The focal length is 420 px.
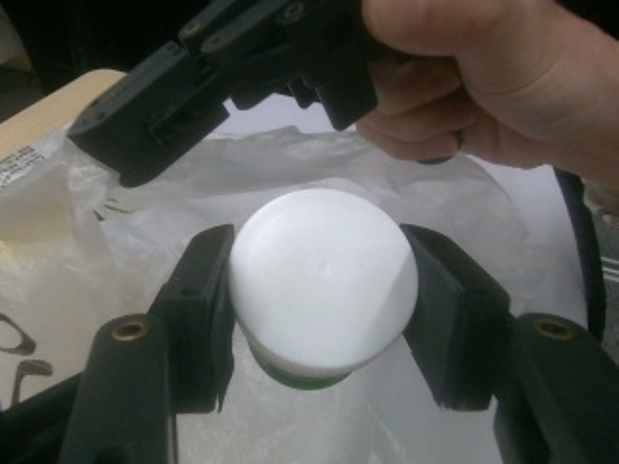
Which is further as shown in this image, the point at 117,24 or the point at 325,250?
the point at 117,24

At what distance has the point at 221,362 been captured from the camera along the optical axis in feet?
0.251

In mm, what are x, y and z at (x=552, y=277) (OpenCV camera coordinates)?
(178, 34, 323)

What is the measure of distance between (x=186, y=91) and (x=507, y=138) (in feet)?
0.435

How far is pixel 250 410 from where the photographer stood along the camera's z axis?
23.3cm

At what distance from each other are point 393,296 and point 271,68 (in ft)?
0.244

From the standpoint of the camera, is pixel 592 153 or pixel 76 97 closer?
pixel 592 153

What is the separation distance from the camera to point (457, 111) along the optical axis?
169 mm

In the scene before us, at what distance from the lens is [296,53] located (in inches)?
4.53

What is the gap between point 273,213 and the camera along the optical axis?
80 millimetres

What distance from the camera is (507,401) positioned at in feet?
0.232

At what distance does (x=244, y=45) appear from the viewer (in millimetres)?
111

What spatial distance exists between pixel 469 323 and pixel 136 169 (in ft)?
0.307

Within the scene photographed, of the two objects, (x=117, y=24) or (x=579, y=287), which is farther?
(x=117, y=24)

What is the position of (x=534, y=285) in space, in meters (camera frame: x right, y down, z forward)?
(0.162, 0.038, 0.315)

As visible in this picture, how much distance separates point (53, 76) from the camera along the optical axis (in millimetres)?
1436

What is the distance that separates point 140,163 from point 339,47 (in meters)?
0.066

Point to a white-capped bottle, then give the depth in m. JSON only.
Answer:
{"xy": [322, 281], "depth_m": 0.074}
